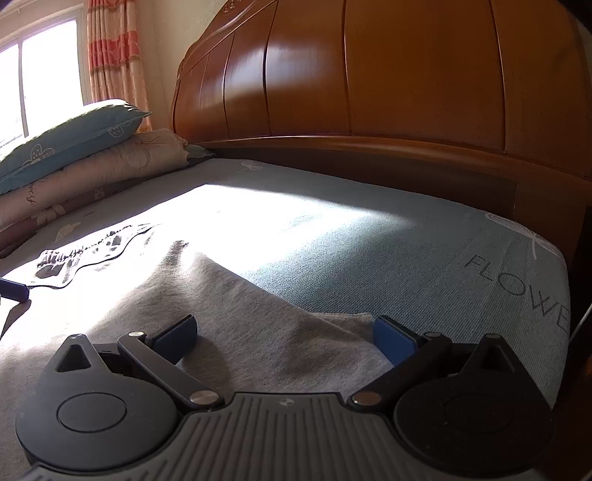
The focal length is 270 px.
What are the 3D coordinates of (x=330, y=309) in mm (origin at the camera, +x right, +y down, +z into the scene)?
(27, 37, 172)

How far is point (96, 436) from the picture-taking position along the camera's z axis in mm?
35

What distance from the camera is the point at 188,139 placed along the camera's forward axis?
125.4 centimetres

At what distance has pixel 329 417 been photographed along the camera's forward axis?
0.051 metres

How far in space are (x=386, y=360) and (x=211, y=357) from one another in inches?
3.10

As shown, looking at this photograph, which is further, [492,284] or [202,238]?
[202,238]

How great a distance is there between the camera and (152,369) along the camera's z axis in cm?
6.5

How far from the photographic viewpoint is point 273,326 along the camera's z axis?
13.2cm

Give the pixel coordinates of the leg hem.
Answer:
(351, 318)

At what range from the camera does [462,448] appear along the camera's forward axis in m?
0.034

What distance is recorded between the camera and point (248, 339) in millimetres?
125

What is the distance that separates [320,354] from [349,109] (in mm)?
434

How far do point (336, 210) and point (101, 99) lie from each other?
8.268ft

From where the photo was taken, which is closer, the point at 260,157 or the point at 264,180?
the point at 264,180

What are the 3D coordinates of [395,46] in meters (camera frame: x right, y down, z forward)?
(0.162, -0.310, 0.302)

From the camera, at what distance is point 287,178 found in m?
0.489

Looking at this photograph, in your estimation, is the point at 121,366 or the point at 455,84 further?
the point at 455,84

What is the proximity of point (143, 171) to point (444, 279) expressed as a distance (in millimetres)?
917
